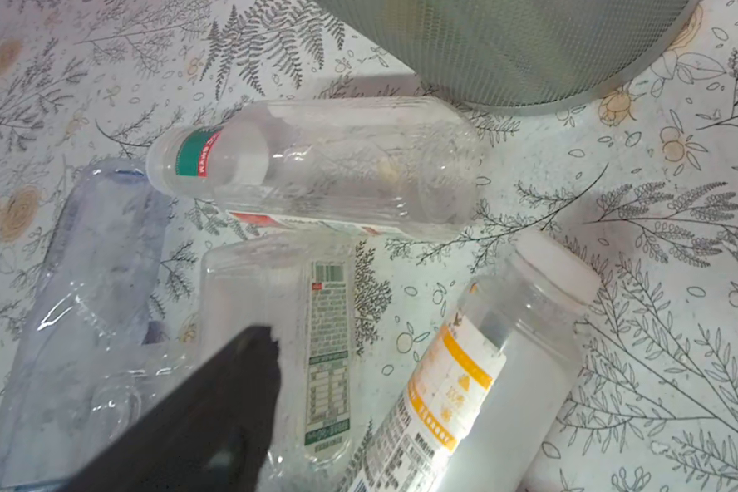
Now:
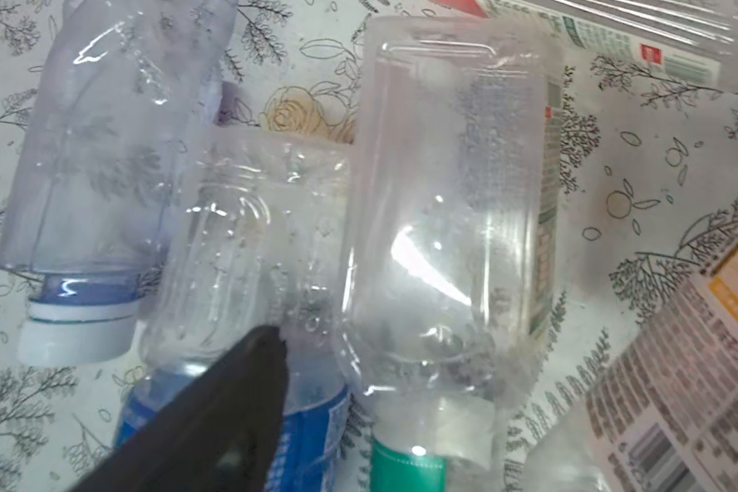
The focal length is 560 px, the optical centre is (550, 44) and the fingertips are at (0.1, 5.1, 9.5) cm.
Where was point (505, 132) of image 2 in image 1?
[288, 311]
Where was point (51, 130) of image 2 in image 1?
[18, 384]
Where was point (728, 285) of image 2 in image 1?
[414, 378]
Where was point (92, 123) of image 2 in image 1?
[63, 378]
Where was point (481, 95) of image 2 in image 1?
[274, 288]
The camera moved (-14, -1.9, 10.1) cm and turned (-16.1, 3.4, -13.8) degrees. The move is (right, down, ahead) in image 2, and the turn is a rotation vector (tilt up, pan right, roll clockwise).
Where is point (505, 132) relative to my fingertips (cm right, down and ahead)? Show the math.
Same point in image 1: (288, 311)
Lens distortion: small
Without the rotation = (288, 311) rotated by (16.1, -3.4, 13.8) degrees = (231, 74)
Shift in x = 231 - 505 = -274 px
Pixels from centre = 231 - 550 = -319 px
Depth = (focal length * move right - pixels from centre * move ahead) / shift = (560 * (-14) - (-319) * 10.1) / (-274) = (-7840 - (-3221.9)) / (-274) = -4618.1 / (-274) = 16.9 cm
Right of the camera ~ -1.4 cm
Down from the camera ~ 2.5 cm
From the fingertips = (right, down, depth) - fingertips = (-1.4, 2.5, 16.9) - (0.1, 5.1, 9.5) = (-1.5, -2.6, 7.4) cm
Would closing now pinch that exact spot? no
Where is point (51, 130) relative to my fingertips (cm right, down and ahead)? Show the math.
Same point in image 1: (18, 384)
Lens distortion: small
Without the rotation = (18, 384) rotated by (16.1, -3.4, 13.8) degrees = (-42, 81)
Shift in x = -42 - 51 = -93 px
Pixels from centre = -42 - 550 = -592 px
Depth = (focal length * move right - pixels from centre * move ahead) / shift = (560 * (-14) - (-592) * 10.1) / (-93) = (-7840 - (-5979.2)) / (-93) = -1860.8 / (-93) = 20.0 cm
Right of the camera ~ -17.9 cm
Down from the camera ~ 2.9 cm
From the fingertips = (right, down, depth) - fingertips = (-17.9, 2.9, 20.0) - (0.1, 5.1, 9.5) = (-18.0, -2.2, 10.5) cm
Would closing now pinch that exact spot? no
